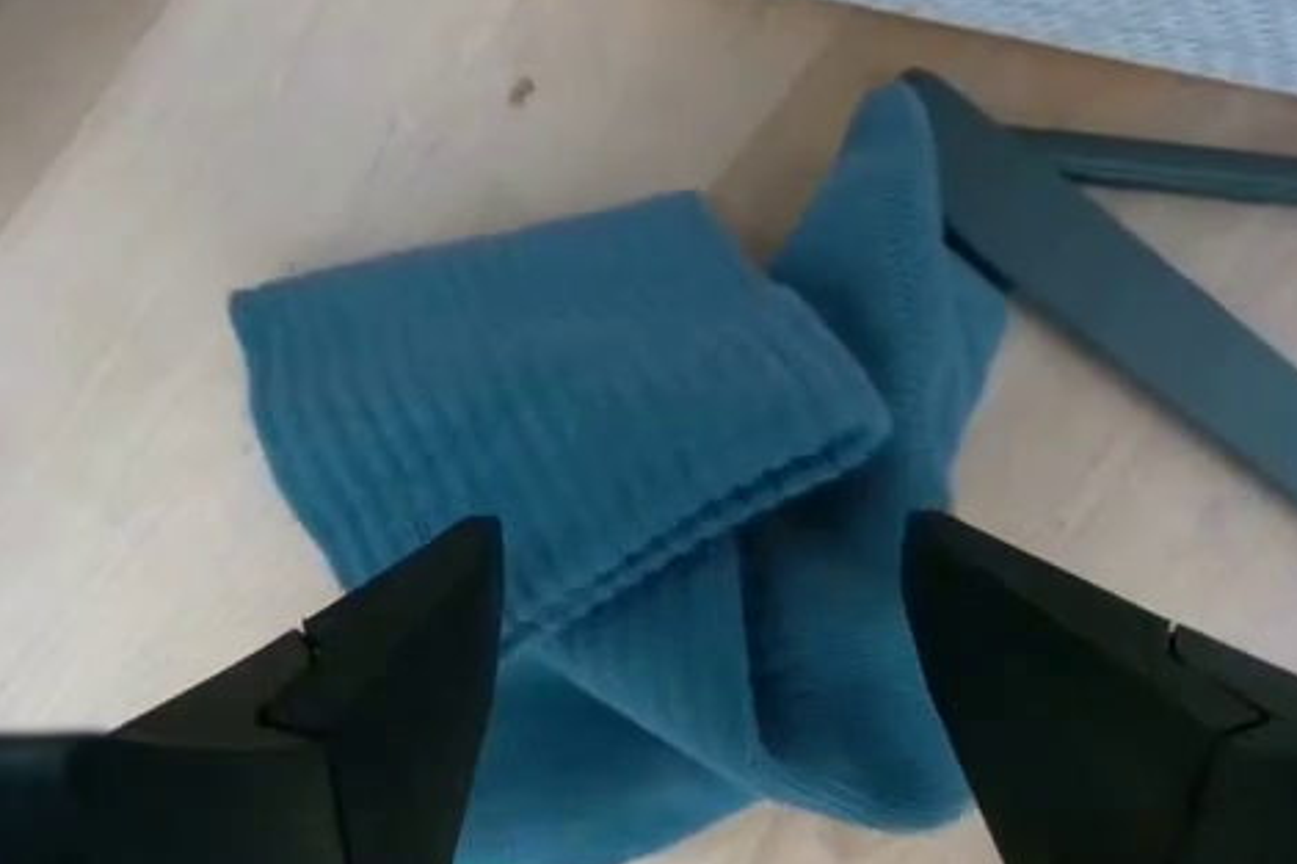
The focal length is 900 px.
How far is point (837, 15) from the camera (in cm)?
16.7
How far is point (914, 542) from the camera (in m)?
0.10
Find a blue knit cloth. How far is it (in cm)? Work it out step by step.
Position in the image: (567, 376)
Opposite edges: (582, 217), (766, 795)
Apparent span = √((766 − 582)² + (795 − 217)²) = 607 px
Physical span ≈ 9.4 cm
Depth = focal length × physical span ÷ apparent span = 900 × 9.4 ÷ 607 = 13.9 cm
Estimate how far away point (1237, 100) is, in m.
0.18
